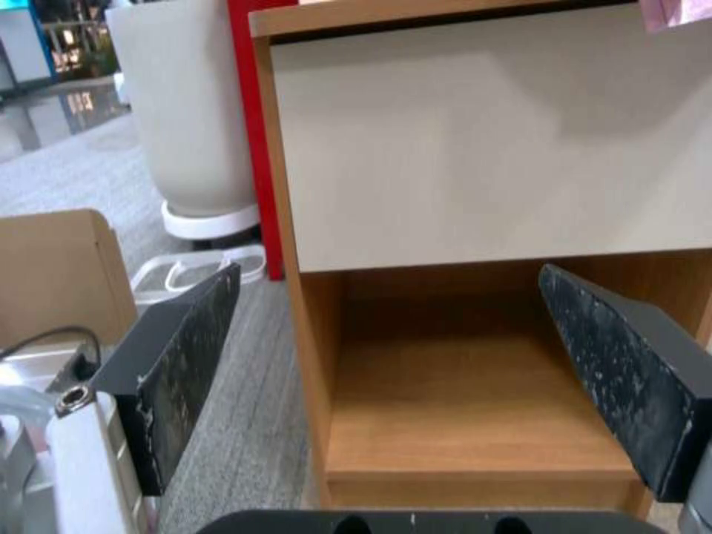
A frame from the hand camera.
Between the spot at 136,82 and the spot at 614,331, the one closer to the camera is the spot at 614,331.
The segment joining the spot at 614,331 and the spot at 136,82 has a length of 100.7 centimetres.
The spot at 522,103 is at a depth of 26.7 centimetres.
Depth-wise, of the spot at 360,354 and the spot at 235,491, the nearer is the spot at 235,491.
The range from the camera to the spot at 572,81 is 25.9 centimetres.
